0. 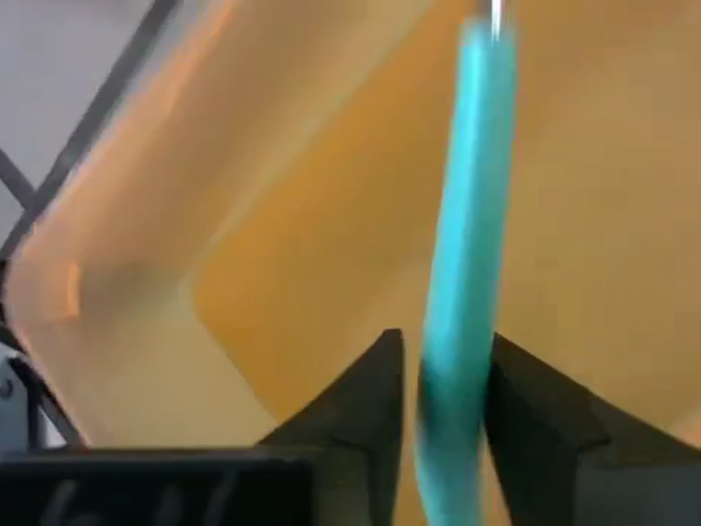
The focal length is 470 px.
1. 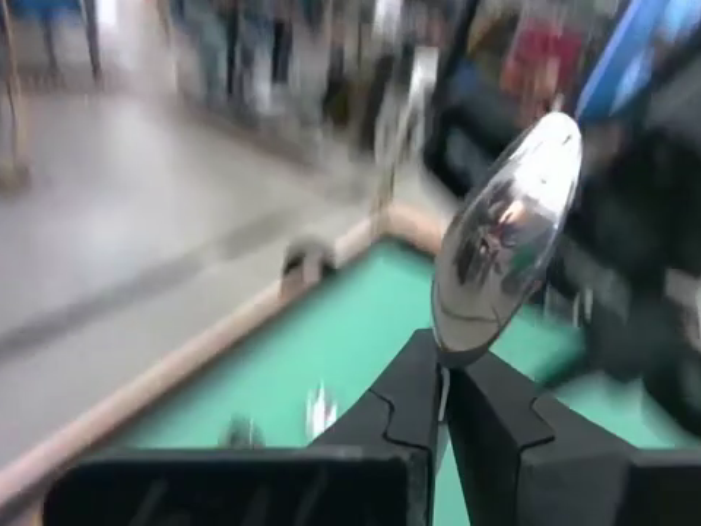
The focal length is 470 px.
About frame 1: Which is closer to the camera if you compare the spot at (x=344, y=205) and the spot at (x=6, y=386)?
The spot at (x=6, y=386)

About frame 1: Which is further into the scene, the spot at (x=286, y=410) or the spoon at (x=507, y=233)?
The spot at (x=286, y=410)

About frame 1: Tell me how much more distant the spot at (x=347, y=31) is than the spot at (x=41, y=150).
1195 mm

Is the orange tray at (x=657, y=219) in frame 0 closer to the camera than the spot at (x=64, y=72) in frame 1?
Yes

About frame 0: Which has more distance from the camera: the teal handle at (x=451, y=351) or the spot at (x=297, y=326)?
The spot at (x=297, y=326)

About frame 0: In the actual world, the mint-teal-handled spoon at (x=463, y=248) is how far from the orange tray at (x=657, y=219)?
93 mm

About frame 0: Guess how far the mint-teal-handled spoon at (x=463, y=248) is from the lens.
85 mm

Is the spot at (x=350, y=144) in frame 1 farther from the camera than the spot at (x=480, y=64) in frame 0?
Yes

